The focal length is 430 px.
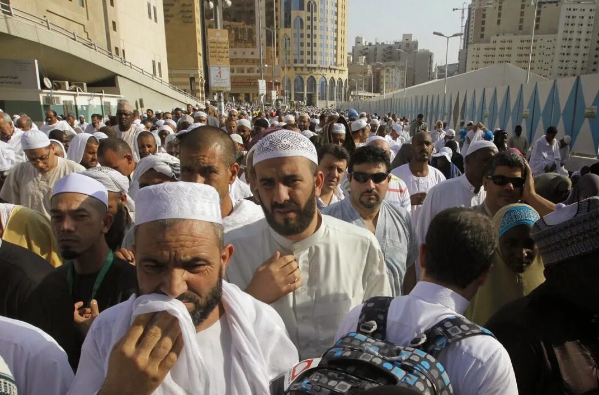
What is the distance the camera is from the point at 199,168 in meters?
2.74

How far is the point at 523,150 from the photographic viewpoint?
42.7ft

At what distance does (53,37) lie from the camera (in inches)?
902

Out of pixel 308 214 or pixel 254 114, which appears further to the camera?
pixel 254 114

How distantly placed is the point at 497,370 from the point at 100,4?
40.4 meters

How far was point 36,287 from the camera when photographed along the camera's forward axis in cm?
211

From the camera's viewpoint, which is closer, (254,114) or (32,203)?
(32,203)

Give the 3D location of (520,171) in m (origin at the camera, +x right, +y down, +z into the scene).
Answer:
(1.64, -0.19, 3.36)

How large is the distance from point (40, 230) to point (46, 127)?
9.75 m

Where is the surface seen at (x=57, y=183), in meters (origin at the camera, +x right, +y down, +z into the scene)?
(-1.56, -0.09, 2.70)

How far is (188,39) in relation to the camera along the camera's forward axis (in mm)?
56419

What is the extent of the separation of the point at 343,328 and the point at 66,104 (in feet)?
70.8

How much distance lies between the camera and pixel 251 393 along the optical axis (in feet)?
4.75

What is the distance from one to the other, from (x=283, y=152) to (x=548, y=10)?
8799 cm

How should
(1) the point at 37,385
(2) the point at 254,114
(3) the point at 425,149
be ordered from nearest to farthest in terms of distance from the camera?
1. (1) the point at 37,385
2. (3) the point at 425,149
3. (2) the point at 254,114

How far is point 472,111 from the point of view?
77.0 ft

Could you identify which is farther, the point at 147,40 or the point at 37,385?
the point at 147,40

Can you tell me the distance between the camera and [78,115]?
20074 mm

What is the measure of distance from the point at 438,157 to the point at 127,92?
29718 mm

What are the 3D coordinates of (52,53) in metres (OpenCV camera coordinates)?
(-14.04, -8.17, 23.70)

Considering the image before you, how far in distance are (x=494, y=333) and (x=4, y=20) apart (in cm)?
2377

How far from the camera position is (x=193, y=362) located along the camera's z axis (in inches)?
52.6

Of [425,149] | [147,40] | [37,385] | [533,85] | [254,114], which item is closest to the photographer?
[37,385]
